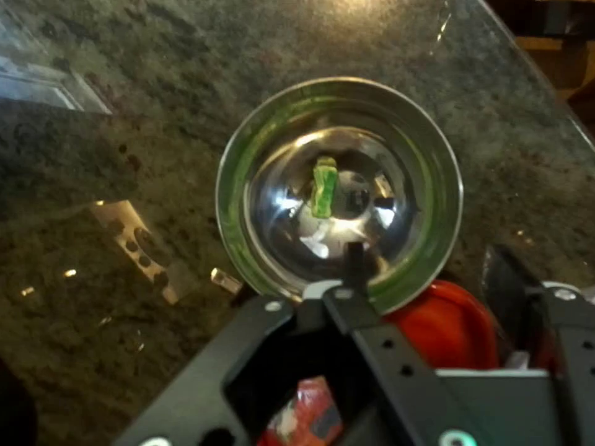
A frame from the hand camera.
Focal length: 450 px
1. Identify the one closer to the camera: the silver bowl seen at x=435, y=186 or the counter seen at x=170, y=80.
the silver bowl
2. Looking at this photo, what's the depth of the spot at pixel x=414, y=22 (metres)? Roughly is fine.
0.26 m
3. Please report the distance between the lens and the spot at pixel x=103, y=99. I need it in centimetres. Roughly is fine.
30 cm
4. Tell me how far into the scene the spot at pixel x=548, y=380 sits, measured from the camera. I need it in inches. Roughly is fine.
4 in
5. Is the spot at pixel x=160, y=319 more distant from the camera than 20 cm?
yes
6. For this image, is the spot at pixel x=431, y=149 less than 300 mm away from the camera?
yes
